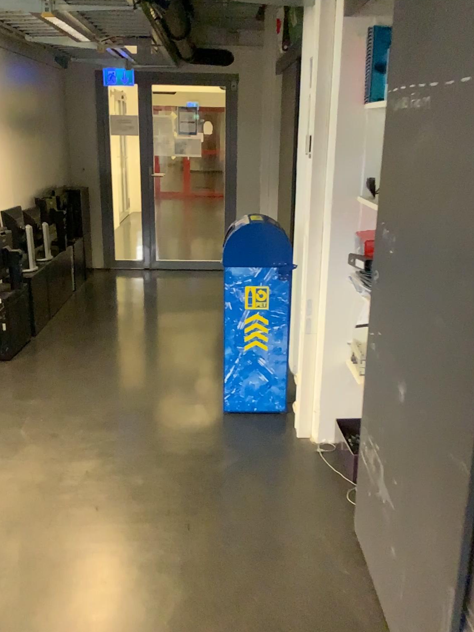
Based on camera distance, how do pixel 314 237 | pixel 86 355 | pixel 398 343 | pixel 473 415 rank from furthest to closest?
pixel 86 355 > pixel 314 237 > pixel 398 343 > pixel 473 415

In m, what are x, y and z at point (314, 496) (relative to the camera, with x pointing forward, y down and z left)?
(2.90, 0.79, -0.34)

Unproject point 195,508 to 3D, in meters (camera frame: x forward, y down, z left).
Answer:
(2.79, 0.81, 0.17)

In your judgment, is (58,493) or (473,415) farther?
(58,493)

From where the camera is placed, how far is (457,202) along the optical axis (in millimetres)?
1525

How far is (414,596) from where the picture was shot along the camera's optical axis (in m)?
1.82

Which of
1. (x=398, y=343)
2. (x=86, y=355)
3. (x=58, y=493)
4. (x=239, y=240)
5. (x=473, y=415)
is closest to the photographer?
(x=473, y=415)

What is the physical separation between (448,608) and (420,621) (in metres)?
0.23

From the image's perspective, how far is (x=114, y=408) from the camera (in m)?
3.75

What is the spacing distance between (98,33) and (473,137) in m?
3.40

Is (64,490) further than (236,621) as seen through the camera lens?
Yes

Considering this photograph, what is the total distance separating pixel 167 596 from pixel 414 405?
3.60 feet

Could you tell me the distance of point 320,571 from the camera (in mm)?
2406

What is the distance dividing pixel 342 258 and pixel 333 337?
0.39 metres

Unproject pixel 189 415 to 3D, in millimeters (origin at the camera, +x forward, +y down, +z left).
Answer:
(3701, 552, 265)

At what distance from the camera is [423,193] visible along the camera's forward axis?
1.78 m

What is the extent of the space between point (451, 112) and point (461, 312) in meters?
0.48

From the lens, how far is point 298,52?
393 centimetres

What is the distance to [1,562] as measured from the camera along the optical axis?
2420 mm

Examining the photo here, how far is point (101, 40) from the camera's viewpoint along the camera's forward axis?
4.45 meters

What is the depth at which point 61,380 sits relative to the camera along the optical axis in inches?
162

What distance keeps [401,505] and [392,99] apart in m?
1.25

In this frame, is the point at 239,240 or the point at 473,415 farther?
the point at 239,240
